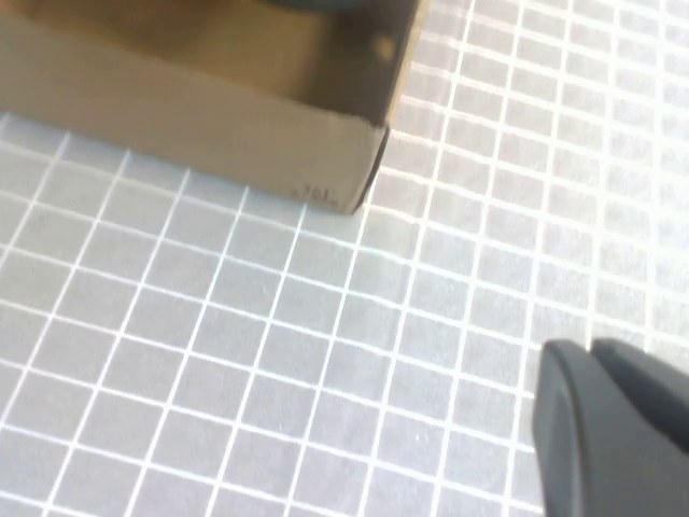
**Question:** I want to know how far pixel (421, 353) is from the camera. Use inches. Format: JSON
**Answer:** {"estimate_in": 18.9}

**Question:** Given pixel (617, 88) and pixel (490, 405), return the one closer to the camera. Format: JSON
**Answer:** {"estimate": "pixel (490, 405)"}

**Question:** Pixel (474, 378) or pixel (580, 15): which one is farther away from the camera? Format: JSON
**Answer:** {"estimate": "pixel (580, 15)"}

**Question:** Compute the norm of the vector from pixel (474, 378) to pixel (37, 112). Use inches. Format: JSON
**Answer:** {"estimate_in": 15.1}

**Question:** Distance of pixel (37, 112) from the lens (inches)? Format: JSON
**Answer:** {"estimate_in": 19.5}

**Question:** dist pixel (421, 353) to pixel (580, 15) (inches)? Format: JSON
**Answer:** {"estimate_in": 15.6}

